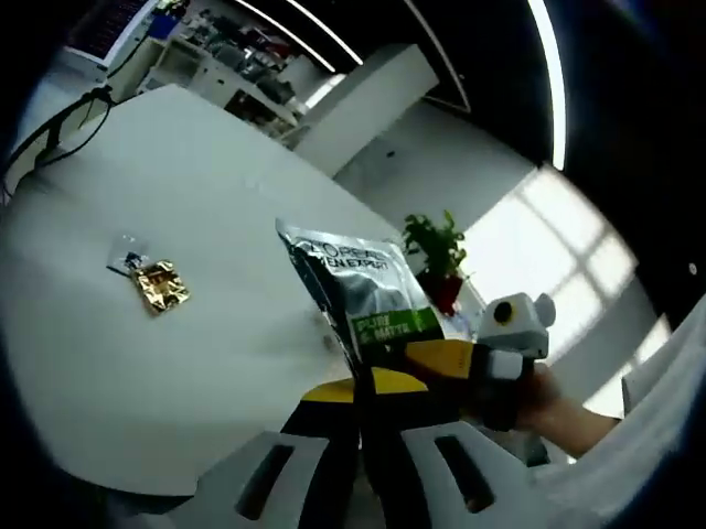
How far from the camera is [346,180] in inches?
148.11

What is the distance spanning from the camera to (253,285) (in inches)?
12.98

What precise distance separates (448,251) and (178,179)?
107.3cm

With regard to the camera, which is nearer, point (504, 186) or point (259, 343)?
point (259, 343)

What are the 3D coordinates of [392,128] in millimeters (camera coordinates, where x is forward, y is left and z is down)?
(3520, -595, -2315)

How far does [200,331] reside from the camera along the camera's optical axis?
21.2 cm

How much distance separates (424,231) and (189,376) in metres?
1.09

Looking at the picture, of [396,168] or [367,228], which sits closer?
[367,228]

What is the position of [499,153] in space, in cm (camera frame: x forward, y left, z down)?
(241.2, -185.8, -143.3)

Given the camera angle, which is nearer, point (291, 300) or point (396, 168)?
point (291, 300)

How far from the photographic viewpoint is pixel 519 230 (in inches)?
84.91

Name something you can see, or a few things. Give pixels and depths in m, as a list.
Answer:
- table (166, 331): 0.176 m

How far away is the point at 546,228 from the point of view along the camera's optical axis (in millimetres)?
1950

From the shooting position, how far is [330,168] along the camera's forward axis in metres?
3.05

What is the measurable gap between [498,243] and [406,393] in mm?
2718

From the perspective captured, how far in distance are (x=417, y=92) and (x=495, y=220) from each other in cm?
201.5

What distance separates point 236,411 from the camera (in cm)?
18.1

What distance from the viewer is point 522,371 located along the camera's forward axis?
133mm
